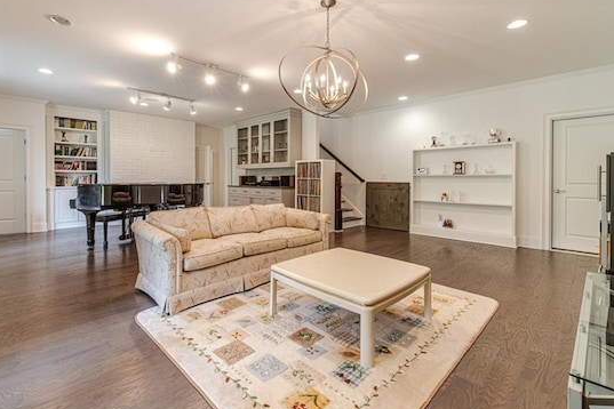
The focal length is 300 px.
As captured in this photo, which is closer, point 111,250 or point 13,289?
point 13,289

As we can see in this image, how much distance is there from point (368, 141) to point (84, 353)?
6550 millimetres

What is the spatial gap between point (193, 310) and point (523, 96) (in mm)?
5907

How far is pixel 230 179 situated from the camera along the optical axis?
9.45 m

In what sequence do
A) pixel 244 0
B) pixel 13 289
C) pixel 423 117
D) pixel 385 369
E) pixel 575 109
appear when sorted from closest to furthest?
1. pixel 385 369
2. pixel 244 0
3. pixel 13 289
4. pixel 575 109
5. pixel 423 117

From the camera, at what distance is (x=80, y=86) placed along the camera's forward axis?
4879mm

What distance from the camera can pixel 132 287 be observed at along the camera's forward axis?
3.14 metres

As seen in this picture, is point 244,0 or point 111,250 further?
point 111,250

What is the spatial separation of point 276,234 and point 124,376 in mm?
2126

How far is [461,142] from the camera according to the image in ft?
19.2

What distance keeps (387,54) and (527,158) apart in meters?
3.22

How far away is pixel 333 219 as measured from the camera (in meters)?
6.64

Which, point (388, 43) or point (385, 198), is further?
point (385, 198)

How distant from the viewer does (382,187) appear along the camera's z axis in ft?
23.3

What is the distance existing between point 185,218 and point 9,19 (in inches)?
102

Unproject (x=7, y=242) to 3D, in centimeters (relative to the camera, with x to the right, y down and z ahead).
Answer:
(-529, 67, 498)

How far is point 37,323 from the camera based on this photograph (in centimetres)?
233

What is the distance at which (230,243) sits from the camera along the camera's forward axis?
3114 millimetres

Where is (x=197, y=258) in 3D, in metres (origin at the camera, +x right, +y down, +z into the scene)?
(-1.00, 0.49, 2.68)

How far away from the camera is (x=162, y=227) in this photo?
2935mm

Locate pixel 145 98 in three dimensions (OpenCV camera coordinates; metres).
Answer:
(-3.17, -2.08, 5.60)

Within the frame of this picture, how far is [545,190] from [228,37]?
17.4ft

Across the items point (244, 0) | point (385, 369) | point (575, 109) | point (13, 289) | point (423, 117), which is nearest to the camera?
point (385, 369)
